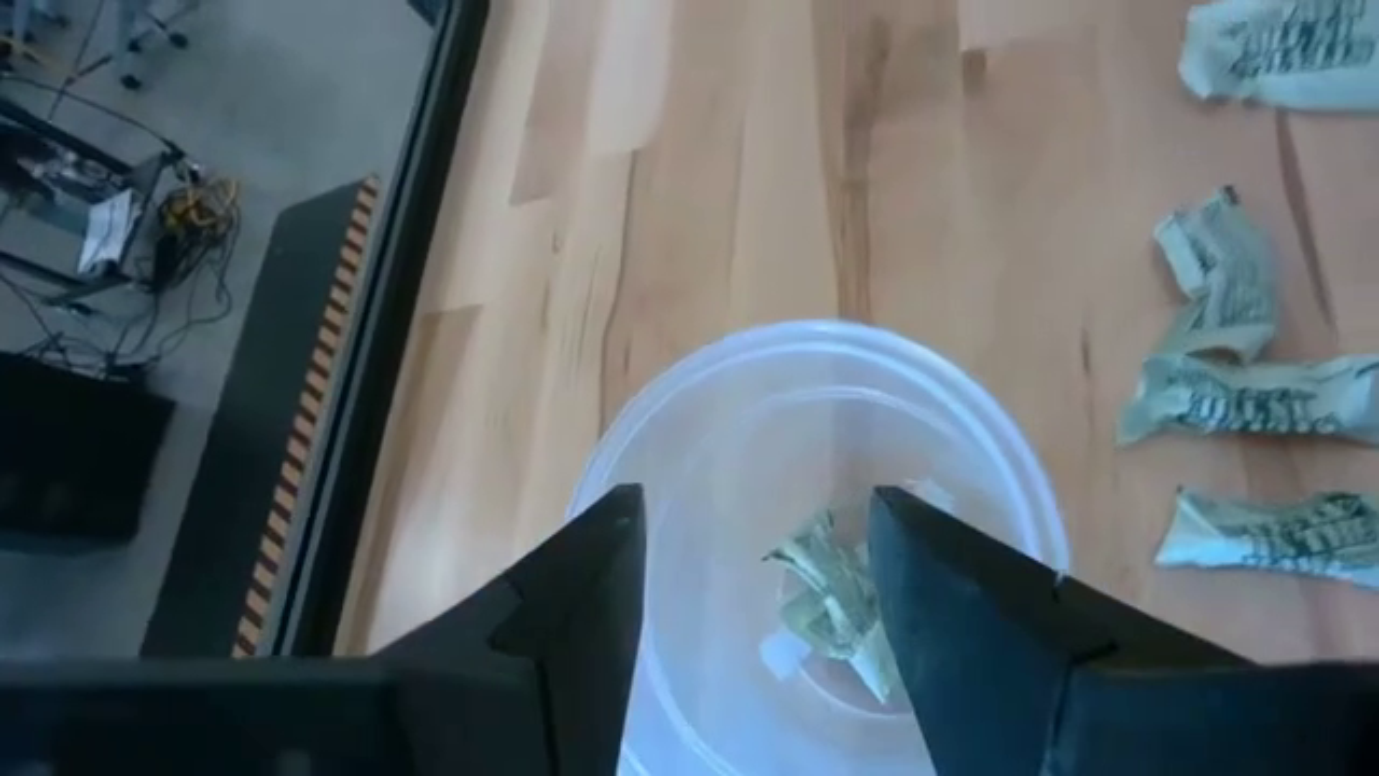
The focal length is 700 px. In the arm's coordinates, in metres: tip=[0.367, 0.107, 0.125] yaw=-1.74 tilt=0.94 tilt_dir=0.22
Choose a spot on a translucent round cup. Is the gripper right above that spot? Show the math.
Translucent round cup: pixel (811, 412)
Where the gripper would land: (922, 628)
Error right in the picture ~ -0.009 m
Error up in the picture ~ 0.044 m
Picture right, in the arm's axes = (cos(yaw), sin(yaw)) = (cos(-1.74), sin(-1.74)) = (-0.168, -0.986)
Picture up, in the arm's axes = (-sin(yaw), cos(yaw)) = (0.986, -0.168)
Move = error right * picture right + error up * picture up = -0.009 * (-0.168, -0.986) + 0.044 * (0.986, -0.168) = (0.045, 0.001) m
New position = tip + move = (0.367, 0.107) + (0.045, 0.001) = (0.412, 0.108) m
Distance to move = sqrt(0.045**2 + 0.001**2) = 0.045 m
Lined up (within 0.02 m)? 0.045 >= 0.02, so no
